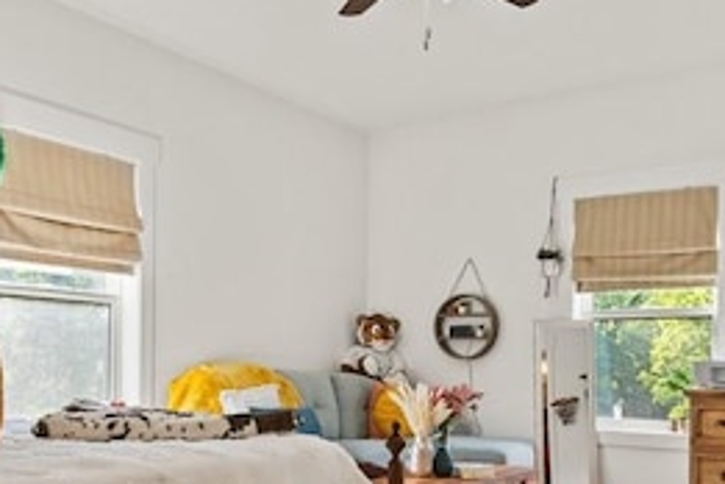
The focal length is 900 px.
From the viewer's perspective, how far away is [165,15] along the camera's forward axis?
15.1ft

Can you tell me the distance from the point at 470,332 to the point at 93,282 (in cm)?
256

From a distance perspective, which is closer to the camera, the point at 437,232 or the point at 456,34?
the point at 456,34

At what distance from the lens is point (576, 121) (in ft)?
19.3

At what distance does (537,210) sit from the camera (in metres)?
5.96

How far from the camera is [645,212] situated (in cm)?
554

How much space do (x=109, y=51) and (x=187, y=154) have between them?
0.71 meters

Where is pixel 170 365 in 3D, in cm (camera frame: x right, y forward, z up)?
(-105, 488, -69)

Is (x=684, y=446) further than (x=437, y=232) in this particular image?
No

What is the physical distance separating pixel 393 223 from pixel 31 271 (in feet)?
9.37

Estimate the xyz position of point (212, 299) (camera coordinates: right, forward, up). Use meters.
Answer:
(-0.87, 5.23, -0.35)

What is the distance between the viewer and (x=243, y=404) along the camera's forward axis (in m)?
4.75

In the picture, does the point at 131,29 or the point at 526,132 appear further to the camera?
the point at 526,132

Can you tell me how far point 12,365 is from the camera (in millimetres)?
4211

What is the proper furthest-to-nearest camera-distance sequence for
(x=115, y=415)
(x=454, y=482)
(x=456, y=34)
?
(x=456, y=34) > (x=454, y=482) > (x=115, y=415)

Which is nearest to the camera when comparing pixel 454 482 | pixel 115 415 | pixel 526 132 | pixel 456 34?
pixel 115 415

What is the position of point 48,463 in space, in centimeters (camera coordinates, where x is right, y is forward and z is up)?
(-70, 196, -49)

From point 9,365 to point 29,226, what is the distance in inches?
25.8

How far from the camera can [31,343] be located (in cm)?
432

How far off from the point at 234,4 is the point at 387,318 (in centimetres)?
264

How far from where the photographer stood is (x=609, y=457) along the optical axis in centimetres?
545

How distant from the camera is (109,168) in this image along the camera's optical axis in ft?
15.4

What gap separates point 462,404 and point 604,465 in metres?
1.52
